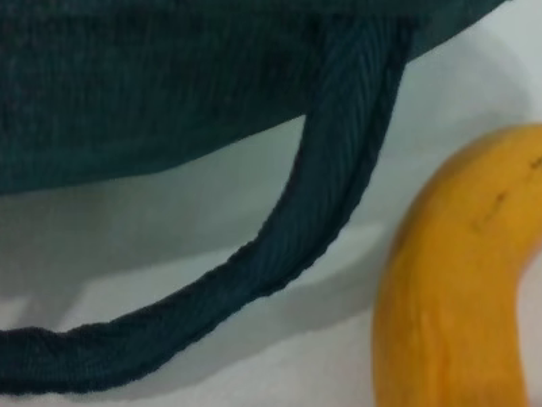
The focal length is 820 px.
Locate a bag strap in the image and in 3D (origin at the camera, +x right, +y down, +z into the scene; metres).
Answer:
(296, 231), at (0.005, 0.006, 0.162)

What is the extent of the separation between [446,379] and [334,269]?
62mm

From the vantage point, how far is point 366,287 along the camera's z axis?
25.1 cm

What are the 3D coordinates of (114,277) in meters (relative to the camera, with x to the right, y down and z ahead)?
(-0.047, 0.022, 0.249)

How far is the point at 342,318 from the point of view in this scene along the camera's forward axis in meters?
0.246

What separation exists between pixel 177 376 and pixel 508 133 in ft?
0.397

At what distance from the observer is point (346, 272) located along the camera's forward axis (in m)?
0.253

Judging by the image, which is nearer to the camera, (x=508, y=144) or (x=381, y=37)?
(x=381, y=37)

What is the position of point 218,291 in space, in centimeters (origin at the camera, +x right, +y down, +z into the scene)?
(-1.2, 2.0, 18.6)

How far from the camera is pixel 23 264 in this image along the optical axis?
249mm

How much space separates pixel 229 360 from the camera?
0.239 meters

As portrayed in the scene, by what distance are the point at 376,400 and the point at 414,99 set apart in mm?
113

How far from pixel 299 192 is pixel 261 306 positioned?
3.67 inches

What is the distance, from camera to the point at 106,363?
0.196 metres

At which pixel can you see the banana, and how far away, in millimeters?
(471, 314), 208 millimeters

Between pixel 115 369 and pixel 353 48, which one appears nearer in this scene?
pixel 353 48

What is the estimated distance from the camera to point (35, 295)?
24.5 cm

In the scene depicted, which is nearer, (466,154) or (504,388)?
(504,388)

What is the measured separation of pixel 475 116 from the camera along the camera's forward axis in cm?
28.2
